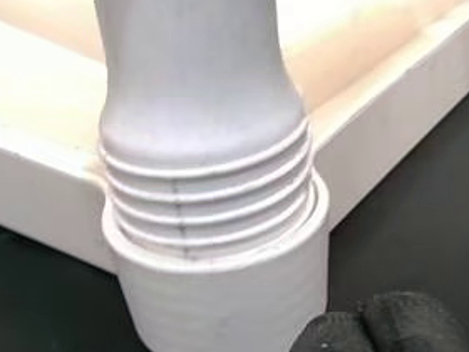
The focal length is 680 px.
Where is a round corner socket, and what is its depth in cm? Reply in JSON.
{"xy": [213, 315], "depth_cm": 15.3}
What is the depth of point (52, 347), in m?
0.182
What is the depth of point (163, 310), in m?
0.154
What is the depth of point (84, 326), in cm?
18.7
